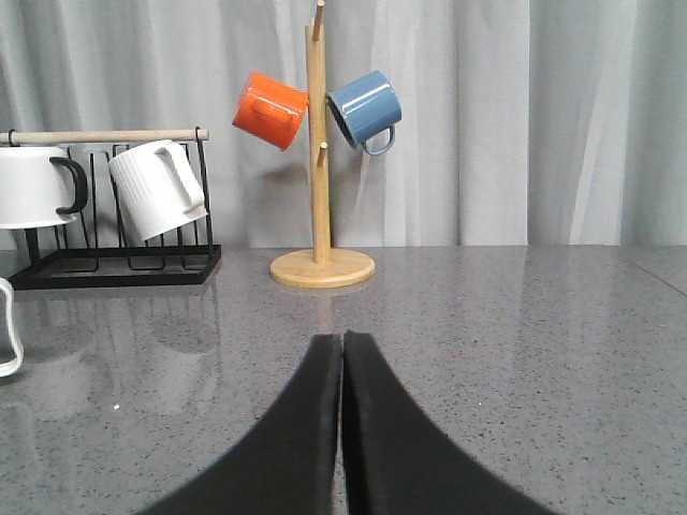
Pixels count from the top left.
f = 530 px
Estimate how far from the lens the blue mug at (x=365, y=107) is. 61.6 centimeters
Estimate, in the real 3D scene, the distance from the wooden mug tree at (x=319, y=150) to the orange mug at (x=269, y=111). 7.4 centimeters
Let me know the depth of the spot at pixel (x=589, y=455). 32.0 centimeters
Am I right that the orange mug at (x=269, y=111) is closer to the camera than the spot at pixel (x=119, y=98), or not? Yes
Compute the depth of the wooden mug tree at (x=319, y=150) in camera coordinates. 62.0 centimeters
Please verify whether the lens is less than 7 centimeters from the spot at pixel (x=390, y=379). No
